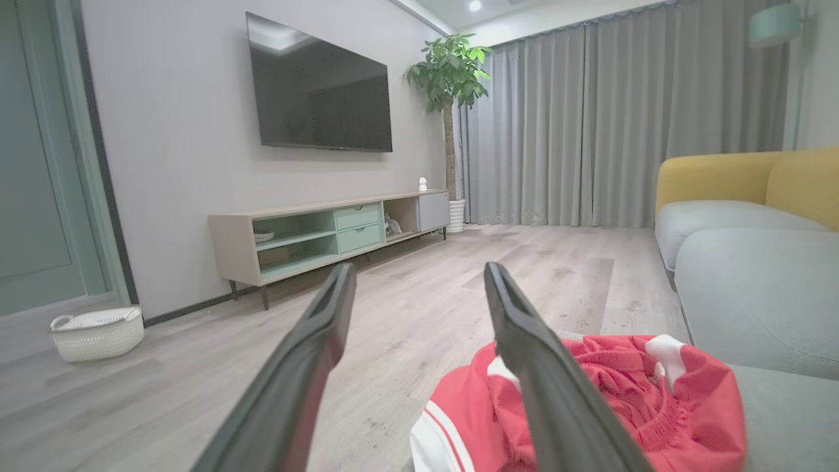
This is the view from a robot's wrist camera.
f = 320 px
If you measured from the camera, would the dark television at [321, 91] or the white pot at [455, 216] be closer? The dark television.
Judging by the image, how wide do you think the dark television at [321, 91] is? Around 0.74 m.
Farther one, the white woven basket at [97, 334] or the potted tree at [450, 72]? The potted tree.
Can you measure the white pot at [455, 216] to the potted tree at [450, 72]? Around 1.41 m.
